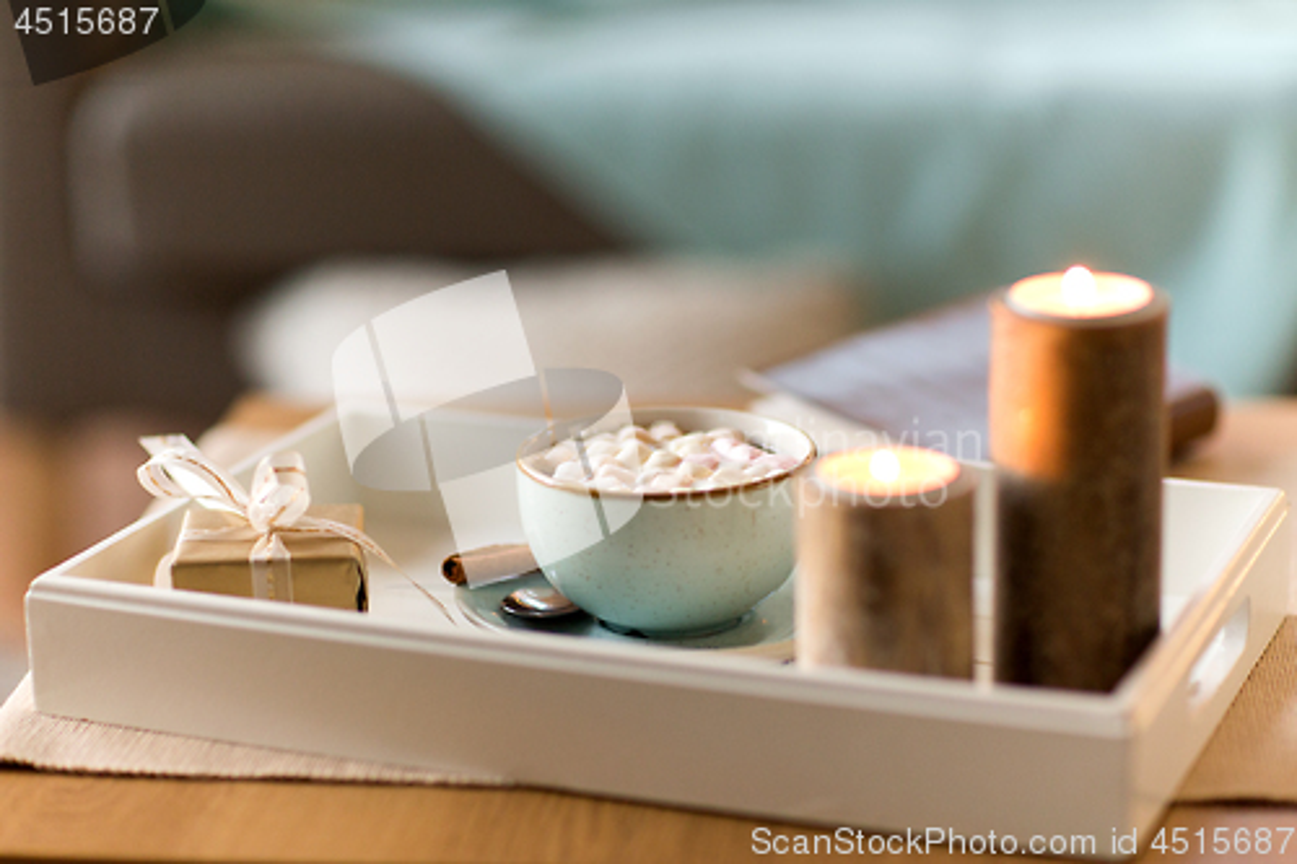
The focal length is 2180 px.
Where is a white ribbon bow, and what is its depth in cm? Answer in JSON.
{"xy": [252, 507], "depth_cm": 88.5}
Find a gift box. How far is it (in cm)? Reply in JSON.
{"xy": [273, 572], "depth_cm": 85.6}
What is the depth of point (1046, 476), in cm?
74.5
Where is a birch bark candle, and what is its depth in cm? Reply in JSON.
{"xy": [1075, 476], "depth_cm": 74.3}
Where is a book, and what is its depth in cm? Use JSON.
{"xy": [937, 385], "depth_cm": 119.0}
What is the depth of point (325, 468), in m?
1.07
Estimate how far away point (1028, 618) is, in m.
0.76
